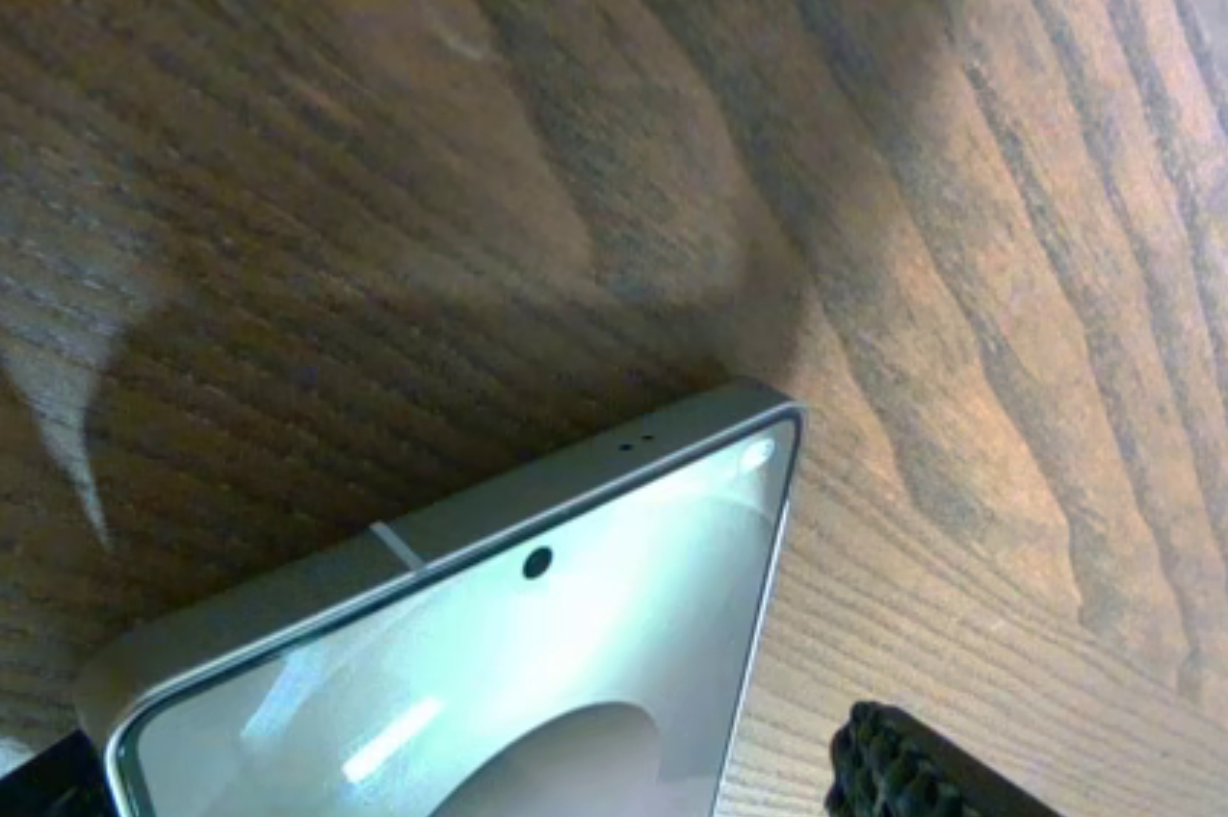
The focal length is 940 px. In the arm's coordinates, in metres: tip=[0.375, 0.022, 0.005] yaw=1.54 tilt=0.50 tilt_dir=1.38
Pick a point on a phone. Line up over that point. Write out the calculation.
Phone: pixel (417, 731)
Spot straight below the gripper: (482, 727)
Error right in the picture ≈ -0.008 m
Error up in the picture ≈ 0.004 m
Picture right, in the arm's axes = (cos(yaw), sin(yaw)) = (cos(1.54), sin(1.54)) = (0.031, 1.000)
Picture up, in the arm's axes = (-sin(yaw), cos(yaw)) = (-1.000, 0.031)
Move = error right × picture right + error up × picture up = -0.008 × (0.031, 1.000) + 0.004 × (-1.000, 0.031) = (-0.004, -0.008) m
Target = tip + move = (0.375, 0.022) + (-0.004, -0.008) = (0.371, 0.014) m
Length of the move = √((-0.004)² + (-0.008)²) = 0.009 m
Lined up to begin with (within 0.02 m)? 0.009 < 0.02, so yes
